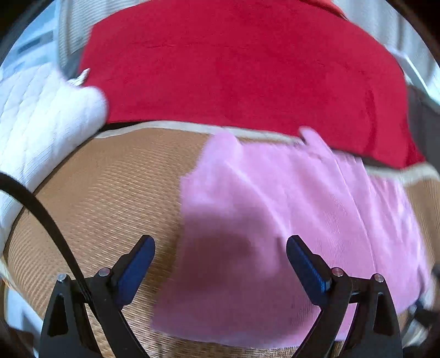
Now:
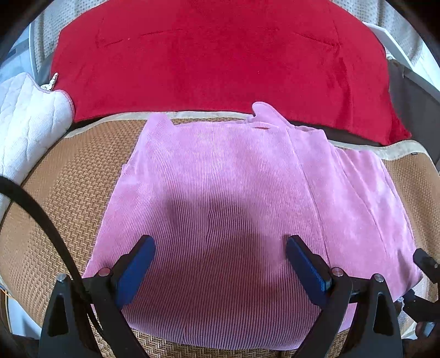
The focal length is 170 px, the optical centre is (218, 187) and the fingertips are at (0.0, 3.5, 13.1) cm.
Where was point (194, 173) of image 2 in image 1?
[264, 193]
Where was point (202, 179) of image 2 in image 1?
[271, 199]
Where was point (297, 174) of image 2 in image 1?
[350, 203]
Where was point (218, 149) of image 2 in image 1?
[283, 173]
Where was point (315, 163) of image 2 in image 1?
[361, 192]
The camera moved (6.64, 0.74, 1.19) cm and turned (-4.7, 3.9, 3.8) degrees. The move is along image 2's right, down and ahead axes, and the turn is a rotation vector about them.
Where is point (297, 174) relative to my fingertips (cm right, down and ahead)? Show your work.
Same point in image 1: (350, 203)
Lens distortion: too large to triangulate
Estimated depth ≈ 16.8 cm
Right of the camera ≈ 8.5 cm
Down from the camera ≈ -1.4 cm
From the fingertips = (right, down, depth) - fingertips = (8.5, -1.4, 16.8) - (0.0, 3.5, 13.1) = (8.5, -4.9, 3.7) cm
Between the fingers? no
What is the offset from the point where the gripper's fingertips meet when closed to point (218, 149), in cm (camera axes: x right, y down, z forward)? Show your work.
Same point in image 1: (283, 173)
Lens distortion: too large to triangulate
Estimated depth ≈ 18.9 cm
Right of the camera = (x - centre x) * depth / focal length = (218 - 218) * 18.9 / 170 = 0.0 cm
Down from the camera = (y - centre y) * depth / focal length = (149 - 187) * 18.9 / 170 = -4.2 cm
From the fingertips = (right, down, depth) - fingertips = (0.0, -4.2, 18.9) - (0.0, 3.5, 13.1) = (0.0, -7.7, 5.8) cm
Between the fingers? no
